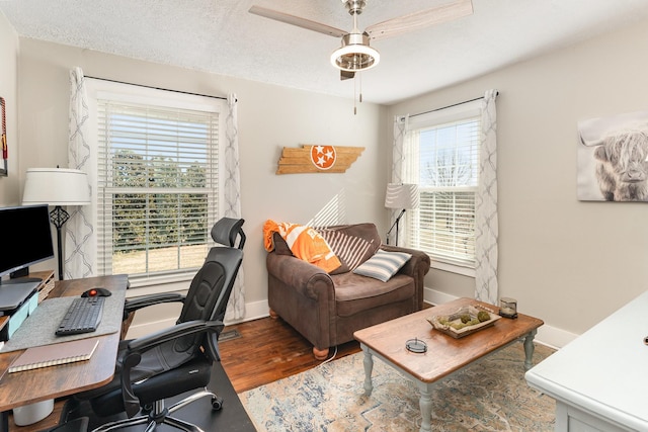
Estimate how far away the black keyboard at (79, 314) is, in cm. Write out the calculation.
Edges: (55, 334), (104, 298)
Real size: about 27.2 cm
Apparent size = sqrt((104 - 55)^2 + (334 - 298)^2) = 61 px
Focal length: about 310 px
Depth = focal length * real size / apparent size = 310 * 27.2 / 61 = 138.2 cm
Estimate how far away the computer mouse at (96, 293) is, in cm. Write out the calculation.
Edges: (81, 294), (111, 293)
Real size: about 16.8 cm
Apparent size = sqrt((111 - 81)^2 + (294 - 293)^2) = 30 px
Depth = focal length * real size / apparent size = 310 * 16.8 / 30 = 173.6 cm
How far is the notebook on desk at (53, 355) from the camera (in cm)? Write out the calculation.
Edges: (13, 362), (96, 348)
Real size: about 29.0 cm
Apparent size = sqrt((96 - 13)^2 + (362 - 348)^2) = 84 px
Depth = focal length * real size / apparent size = 310 * 29.0 / 84 = 107.0 cm
